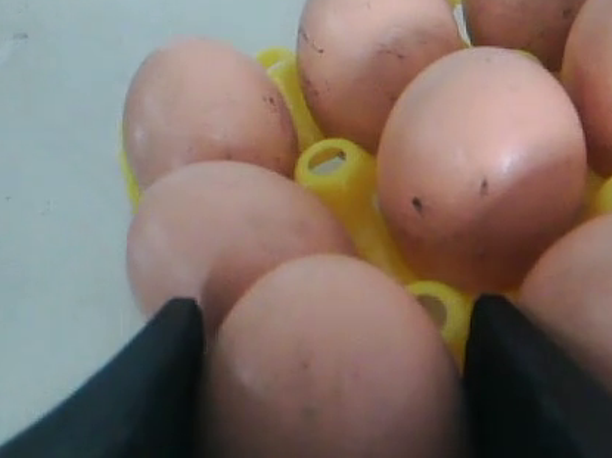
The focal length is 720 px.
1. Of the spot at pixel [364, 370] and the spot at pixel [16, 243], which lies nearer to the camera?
the spot at pixel [364, 370]
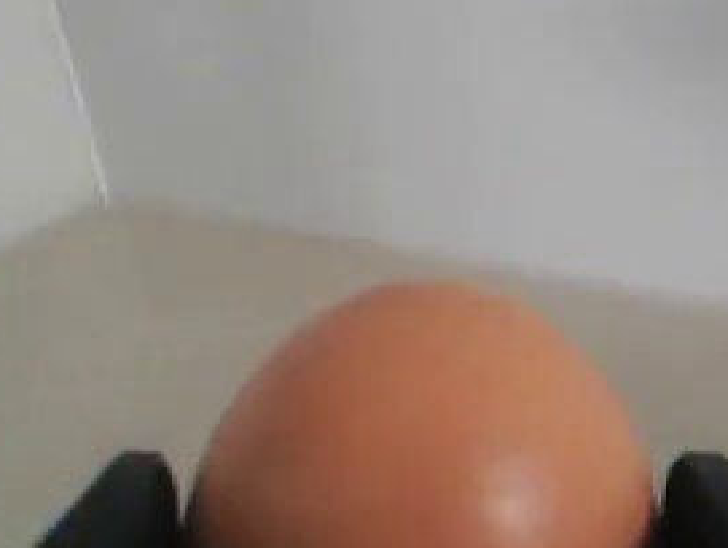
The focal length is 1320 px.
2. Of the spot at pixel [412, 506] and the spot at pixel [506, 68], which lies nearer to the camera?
the spot at pixel [412, 506]
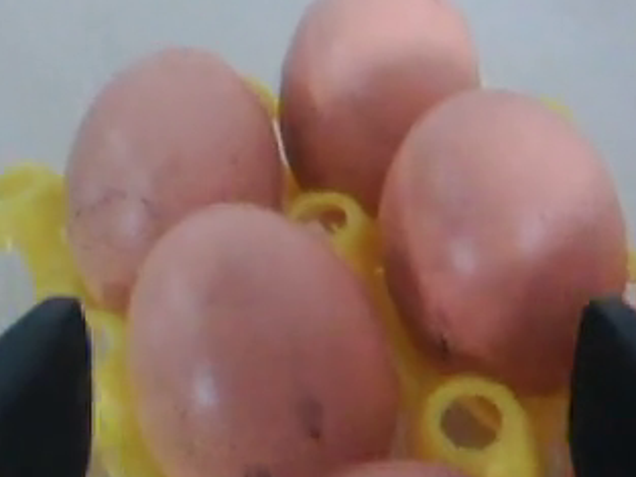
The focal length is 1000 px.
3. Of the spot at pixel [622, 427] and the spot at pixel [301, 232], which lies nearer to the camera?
the spot at pixel [622, 427]
